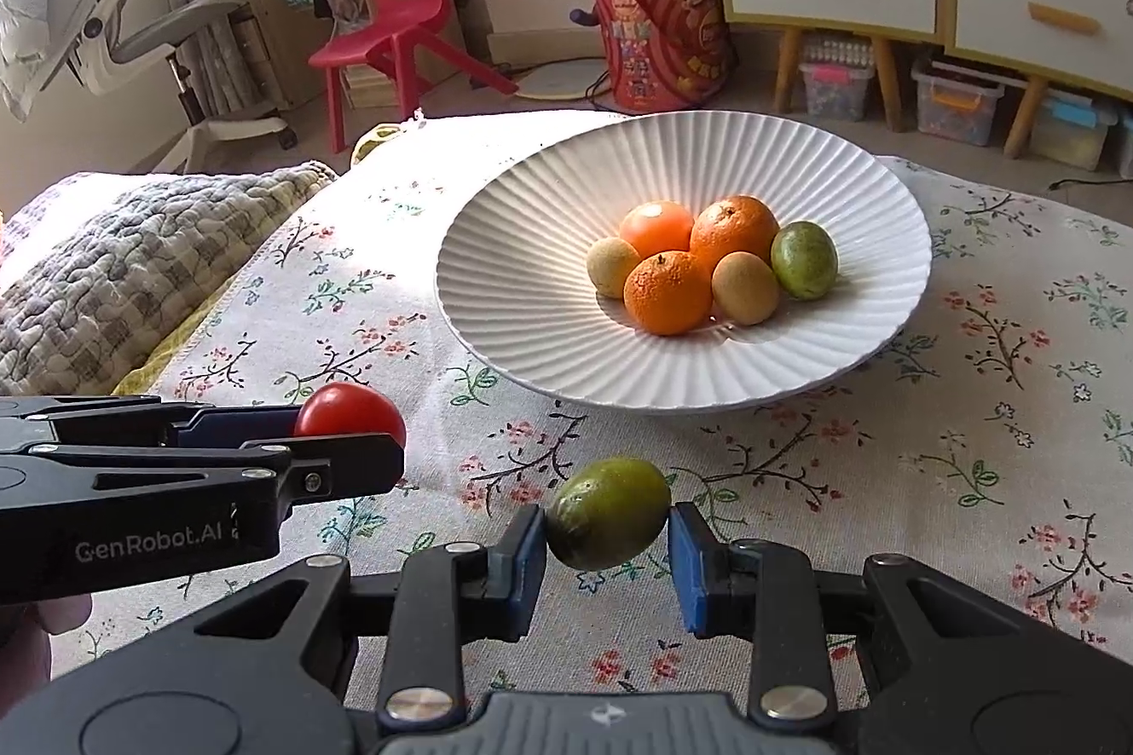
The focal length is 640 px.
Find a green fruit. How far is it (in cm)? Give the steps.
Position in the image: (610, 511)
Edges: (578, 473), (637, 555)
Size in the image = sqrt((637 - 578)**2 + (555 - 473)**2) = 101 px
Physical size ~ 2.3 cm
Distance = focal length * physical size / size in the image = 640 * 2.3 / 101 = 14.6 cm
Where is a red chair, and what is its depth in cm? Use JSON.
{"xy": [401, 15], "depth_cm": 121.1}
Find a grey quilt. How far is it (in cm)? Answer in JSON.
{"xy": [123, 270], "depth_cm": 33.5}
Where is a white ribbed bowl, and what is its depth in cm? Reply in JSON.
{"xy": [523, 320], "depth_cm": 25.1}
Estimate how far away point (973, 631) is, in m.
0.069
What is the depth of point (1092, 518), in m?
0.174
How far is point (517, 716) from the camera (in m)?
0.055
